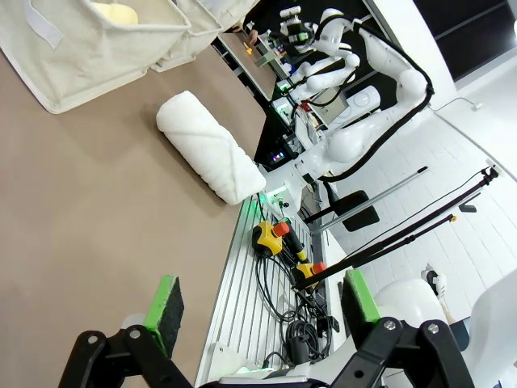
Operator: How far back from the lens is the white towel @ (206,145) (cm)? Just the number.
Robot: 45.8
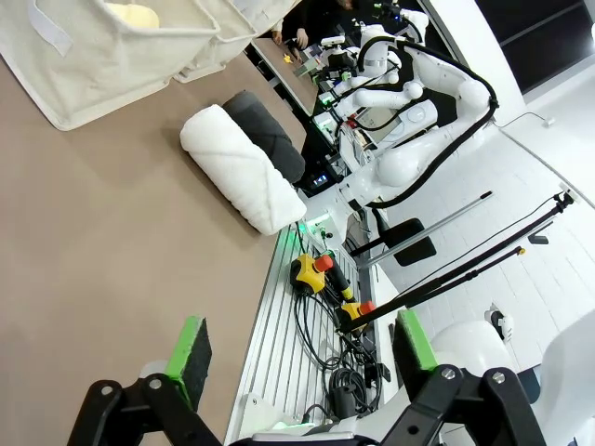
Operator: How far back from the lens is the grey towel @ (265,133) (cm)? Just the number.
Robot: 61.6
